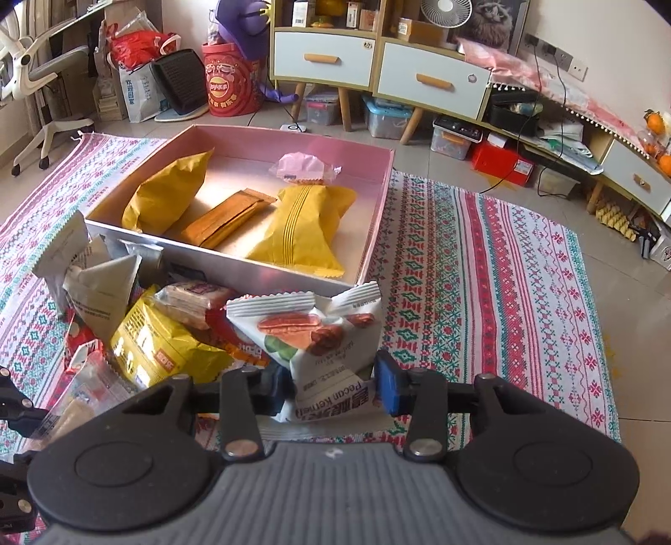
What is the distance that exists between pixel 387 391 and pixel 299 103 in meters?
1.237

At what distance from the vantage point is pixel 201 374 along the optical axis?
16.5 centimetres

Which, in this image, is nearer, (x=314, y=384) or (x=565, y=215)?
(x=314, y=384)

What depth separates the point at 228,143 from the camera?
13.40 inches

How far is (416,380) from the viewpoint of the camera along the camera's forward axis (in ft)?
0.318

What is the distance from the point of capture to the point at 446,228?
30.0cm

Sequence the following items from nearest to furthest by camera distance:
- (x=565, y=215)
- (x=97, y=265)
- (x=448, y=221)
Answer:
(x=97, y=265), (x=448, y=221), (x=565, y=215)

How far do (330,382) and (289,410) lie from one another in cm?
2.1

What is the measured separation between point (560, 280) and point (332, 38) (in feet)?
3.350

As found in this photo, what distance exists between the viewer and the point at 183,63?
1054mm

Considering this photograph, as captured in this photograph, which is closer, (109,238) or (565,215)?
(109,238)

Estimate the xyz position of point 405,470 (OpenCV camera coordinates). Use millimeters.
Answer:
(13, 33, 48)

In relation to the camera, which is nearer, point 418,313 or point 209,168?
point 418,313

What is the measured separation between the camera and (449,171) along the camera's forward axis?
101.1 cm

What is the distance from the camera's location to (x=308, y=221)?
0.682 ft

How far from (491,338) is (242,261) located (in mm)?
195

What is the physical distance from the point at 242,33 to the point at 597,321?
4.350 feet

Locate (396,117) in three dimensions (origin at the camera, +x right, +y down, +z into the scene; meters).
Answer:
(0.240, -0.627, 1.034)

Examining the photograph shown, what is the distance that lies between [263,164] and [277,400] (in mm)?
316

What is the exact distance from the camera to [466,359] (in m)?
0.212

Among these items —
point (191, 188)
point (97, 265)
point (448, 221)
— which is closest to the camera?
point (97, 265)

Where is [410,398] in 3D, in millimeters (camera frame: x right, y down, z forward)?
(25, 36, 92)

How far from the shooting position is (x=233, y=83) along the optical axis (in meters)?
1.054
